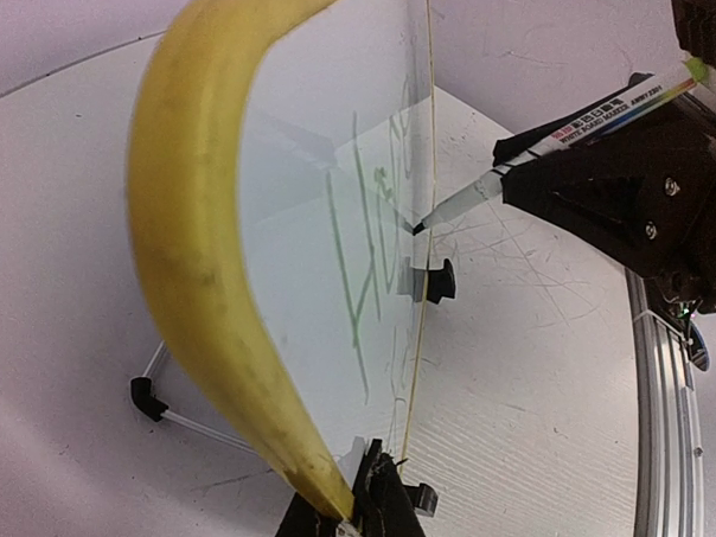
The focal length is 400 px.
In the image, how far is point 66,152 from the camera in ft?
0.879

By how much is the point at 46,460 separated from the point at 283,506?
0.127 metres

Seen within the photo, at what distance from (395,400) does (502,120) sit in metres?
0.566

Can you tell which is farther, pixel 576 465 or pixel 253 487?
pixel 576 465

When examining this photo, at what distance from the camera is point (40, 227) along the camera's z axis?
0.221 meters

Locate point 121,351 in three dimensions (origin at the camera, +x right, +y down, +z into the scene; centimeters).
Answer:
(-13.4, 4.7, 19.9)

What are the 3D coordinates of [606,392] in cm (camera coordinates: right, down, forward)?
(23.0, 11.6, 31.4)

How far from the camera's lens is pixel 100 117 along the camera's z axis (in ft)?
1.001

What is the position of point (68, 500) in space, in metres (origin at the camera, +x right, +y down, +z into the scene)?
(-0.142, 0.115, 0.140)

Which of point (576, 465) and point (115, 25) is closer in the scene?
point (576, 465)

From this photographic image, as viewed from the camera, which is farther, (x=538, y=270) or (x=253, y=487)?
(x=538, y=270)

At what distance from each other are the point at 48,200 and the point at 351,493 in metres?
0.296

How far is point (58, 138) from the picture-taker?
0.895 ft

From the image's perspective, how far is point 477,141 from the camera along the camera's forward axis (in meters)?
0.527

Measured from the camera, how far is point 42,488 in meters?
0.137

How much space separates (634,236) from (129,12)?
1.929ft

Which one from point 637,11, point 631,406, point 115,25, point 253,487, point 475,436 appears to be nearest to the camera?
point 253,487

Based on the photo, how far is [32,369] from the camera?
169 mm

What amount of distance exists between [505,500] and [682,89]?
246 millimetres

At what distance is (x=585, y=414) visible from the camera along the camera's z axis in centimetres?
29.0

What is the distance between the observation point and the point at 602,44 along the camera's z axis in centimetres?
48.7

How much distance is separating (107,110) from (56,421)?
0.949ft

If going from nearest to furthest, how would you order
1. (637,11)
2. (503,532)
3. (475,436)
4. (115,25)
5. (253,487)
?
(253,487) → (503,532) → (475,436) → (115,25) → (637,11)
